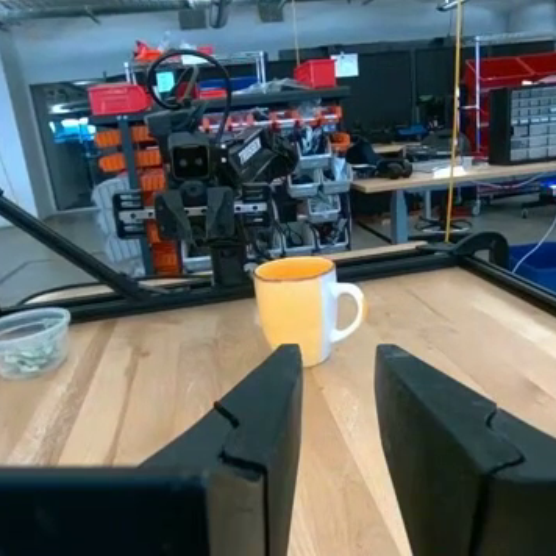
Q1. What's the fingertip-to-target distance if the target is the cup near x=300, y=291 in millimetres? A rough figure will do. Just the number.
A1. 386

